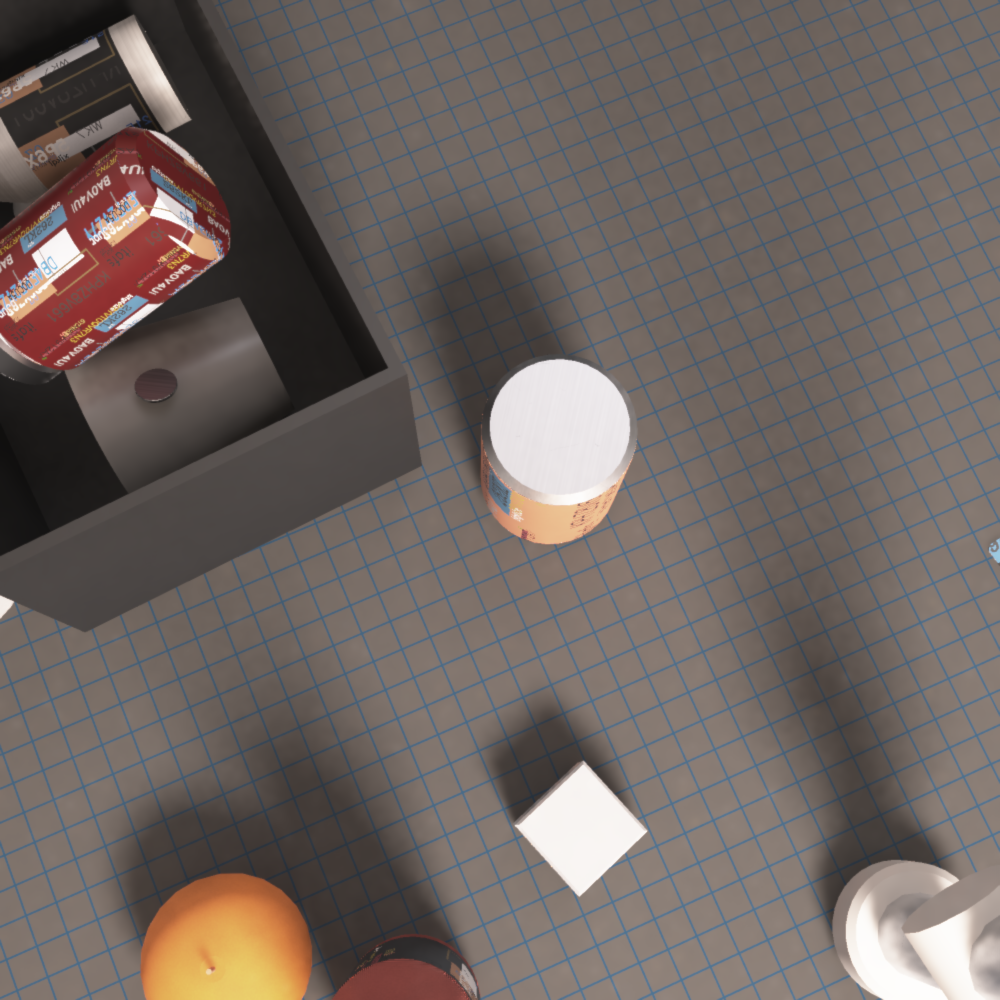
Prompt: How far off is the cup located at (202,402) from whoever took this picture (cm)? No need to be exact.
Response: about 70 centimetres

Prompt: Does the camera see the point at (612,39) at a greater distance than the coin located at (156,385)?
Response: yes

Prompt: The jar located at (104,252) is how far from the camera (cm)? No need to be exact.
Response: about 62 centimetres

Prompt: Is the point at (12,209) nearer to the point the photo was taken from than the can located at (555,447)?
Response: no

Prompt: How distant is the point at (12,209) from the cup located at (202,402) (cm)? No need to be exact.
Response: about 20 centimetres

